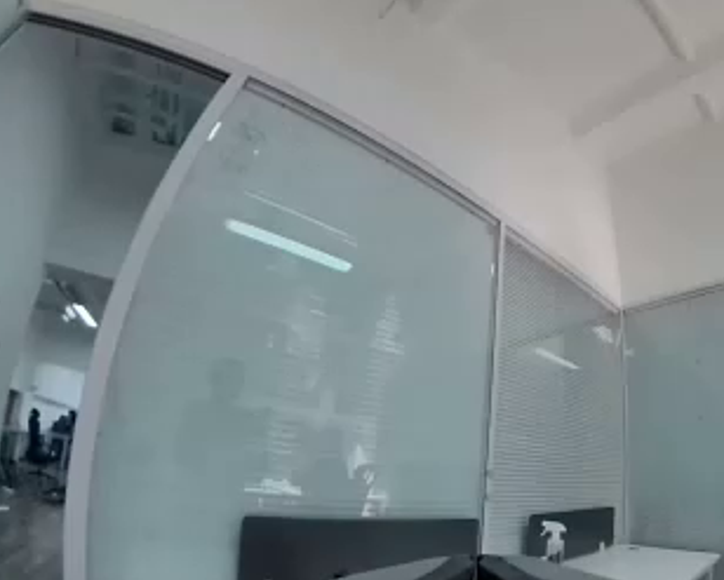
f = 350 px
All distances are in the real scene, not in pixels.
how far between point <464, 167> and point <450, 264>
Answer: Around 0.56 m.
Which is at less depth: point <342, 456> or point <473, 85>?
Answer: Looks like point <342, 456>.
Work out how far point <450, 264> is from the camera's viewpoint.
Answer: Close to 1.47 m.
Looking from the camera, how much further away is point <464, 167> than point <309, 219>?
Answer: About 0.46 m.
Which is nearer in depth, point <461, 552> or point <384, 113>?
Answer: Looks like point <461, 552>.
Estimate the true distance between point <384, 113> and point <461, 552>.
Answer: Around 1.80 m, point to point.
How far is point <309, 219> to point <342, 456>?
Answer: It comes to 0.77 m.
